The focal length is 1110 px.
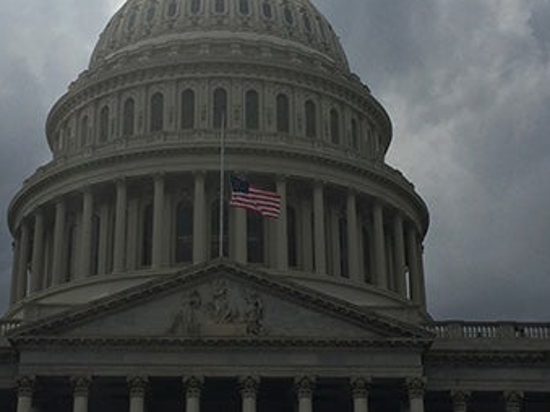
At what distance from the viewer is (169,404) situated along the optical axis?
5248 cm

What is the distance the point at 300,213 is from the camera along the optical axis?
67.4m

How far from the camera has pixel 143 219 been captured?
66793mm

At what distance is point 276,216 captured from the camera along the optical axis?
55545mm

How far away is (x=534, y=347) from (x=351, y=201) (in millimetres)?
18242

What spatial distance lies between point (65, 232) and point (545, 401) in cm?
3016

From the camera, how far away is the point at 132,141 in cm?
6805

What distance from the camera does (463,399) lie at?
51.6m

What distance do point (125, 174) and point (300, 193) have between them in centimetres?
1069

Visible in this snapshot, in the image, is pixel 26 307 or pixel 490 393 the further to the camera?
pixel 26 307

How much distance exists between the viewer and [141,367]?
48.7 metres

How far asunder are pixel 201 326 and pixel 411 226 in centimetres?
2630

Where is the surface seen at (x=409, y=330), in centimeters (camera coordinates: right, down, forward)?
(594, 549, 4948)

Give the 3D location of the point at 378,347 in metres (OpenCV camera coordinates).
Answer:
(4.60, 6.31, 49.67)

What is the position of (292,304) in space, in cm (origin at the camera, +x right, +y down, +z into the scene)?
(79, 440, 4997)

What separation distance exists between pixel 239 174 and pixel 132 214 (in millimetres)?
6858

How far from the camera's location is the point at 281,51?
74.4m

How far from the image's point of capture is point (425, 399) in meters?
53.0

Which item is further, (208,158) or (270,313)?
(208,158)

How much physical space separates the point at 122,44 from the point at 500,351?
37664 mm

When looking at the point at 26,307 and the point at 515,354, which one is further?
the point at 26,307
